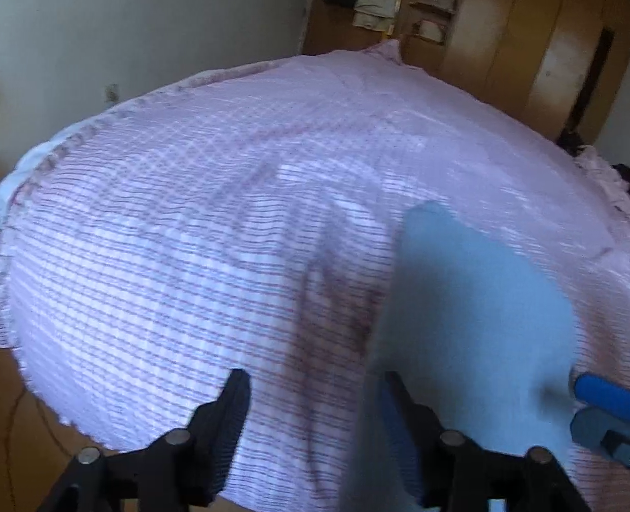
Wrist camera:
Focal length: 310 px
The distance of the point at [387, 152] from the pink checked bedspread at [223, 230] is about 22.8 cm.
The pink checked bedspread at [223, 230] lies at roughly 20.4 cm from the camera.
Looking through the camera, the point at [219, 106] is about 35.3 cm away.
